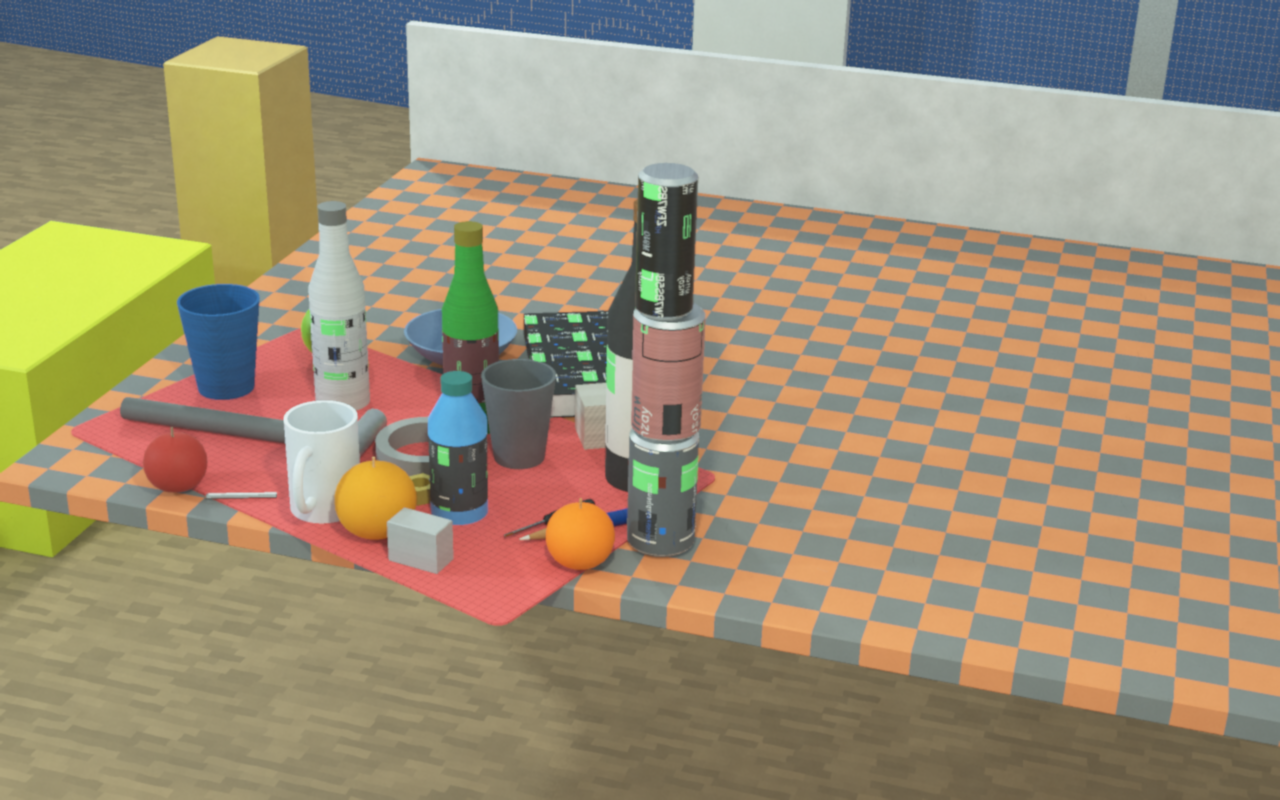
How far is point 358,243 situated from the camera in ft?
7.876

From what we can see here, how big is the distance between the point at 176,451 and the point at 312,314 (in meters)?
0.239

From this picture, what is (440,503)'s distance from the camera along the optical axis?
5.661 feet

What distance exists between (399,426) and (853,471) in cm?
48.3

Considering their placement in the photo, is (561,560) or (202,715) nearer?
(561,560)

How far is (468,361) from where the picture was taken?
1857 millimetres

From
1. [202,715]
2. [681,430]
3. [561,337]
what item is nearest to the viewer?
[681,430]

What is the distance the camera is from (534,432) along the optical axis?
181.6 centimetres

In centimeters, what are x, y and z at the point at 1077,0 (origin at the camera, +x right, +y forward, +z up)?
(109.6, 440.0, 100.0)

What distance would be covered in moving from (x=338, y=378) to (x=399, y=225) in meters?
0.586

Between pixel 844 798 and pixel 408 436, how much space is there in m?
0.966

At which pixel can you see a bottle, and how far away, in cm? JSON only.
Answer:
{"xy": [338, 315], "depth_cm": 188.9}

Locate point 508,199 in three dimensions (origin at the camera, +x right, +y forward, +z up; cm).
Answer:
(-19.2, 257.0, 29.3)

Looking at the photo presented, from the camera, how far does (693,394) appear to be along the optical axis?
1.620 meters

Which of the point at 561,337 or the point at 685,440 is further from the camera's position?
the point at 561,337

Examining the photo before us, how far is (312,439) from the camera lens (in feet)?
5.532

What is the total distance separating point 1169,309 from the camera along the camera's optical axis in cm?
226.4

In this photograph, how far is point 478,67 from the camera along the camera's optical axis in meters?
2.635

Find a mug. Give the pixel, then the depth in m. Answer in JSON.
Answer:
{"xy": [319, 456], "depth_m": 1.695}
